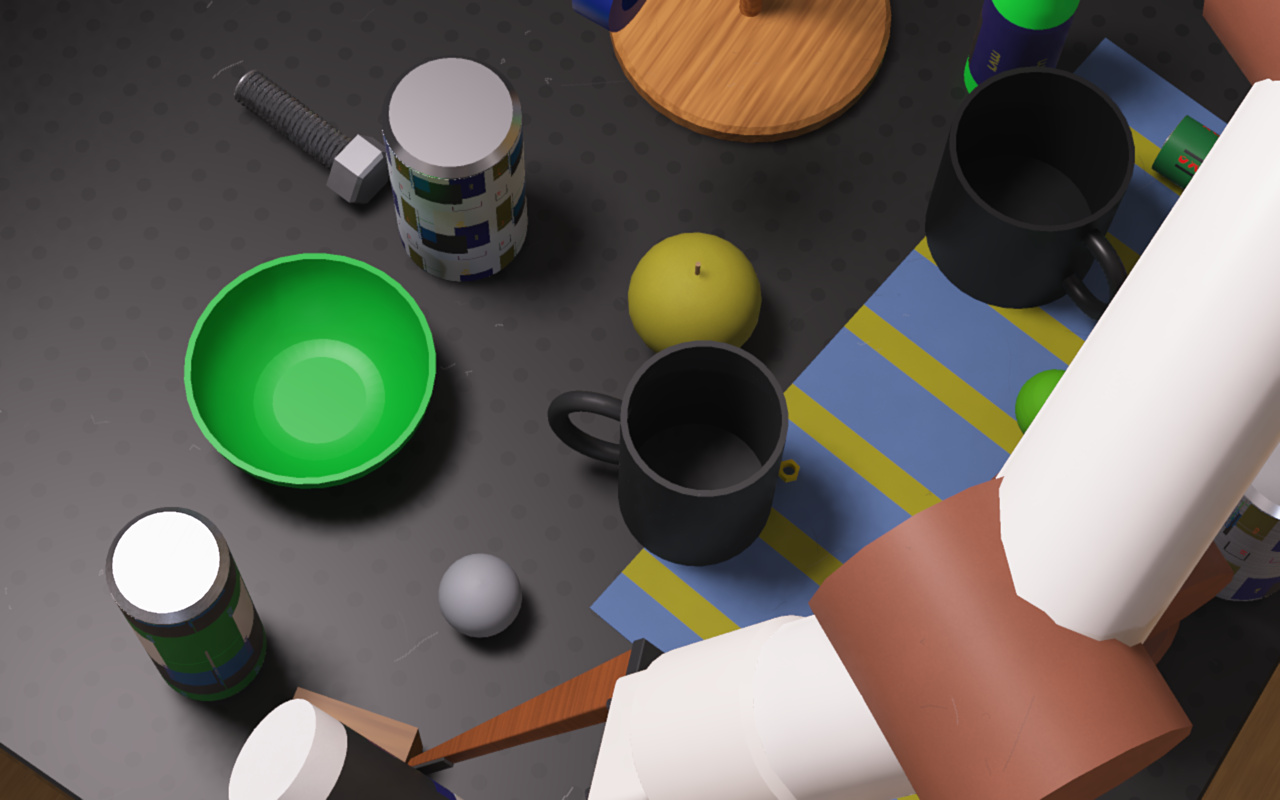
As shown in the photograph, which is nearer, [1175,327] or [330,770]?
[1175,327]

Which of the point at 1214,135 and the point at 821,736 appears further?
the point at 1214,135

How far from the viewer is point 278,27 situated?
1.263m

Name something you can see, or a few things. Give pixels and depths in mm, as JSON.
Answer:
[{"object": "can", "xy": [456, 166], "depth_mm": 1097}, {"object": "ball", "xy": [480, 595], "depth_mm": 1105}]

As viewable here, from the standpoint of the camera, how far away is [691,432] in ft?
3.854

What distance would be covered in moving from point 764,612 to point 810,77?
291 millimetres

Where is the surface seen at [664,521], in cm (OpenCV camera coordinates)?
(1.1, 5.7, 110.3)

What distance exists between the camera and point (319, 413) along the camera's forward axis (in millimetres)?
1176

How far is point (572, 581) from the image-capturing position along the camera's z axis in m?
1.149

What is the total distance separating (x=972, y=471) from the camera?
117.4cm

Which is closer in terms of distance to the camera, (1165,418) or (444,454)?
(1165,418)

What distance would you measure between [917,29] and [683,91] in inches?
5.36

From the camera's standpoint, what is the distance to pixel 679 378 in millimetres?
1119

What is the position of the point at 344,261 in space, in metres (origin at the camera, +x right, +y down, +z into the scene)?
(-0.145, -0.068, 1.160)

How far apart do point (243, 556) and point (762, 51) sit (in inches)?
14.92

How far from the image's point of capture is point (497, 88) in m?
1.113

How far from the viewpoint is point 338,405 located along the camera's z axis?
3.863 ft

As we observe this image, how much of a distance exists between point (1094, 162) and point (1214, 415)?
566 mm
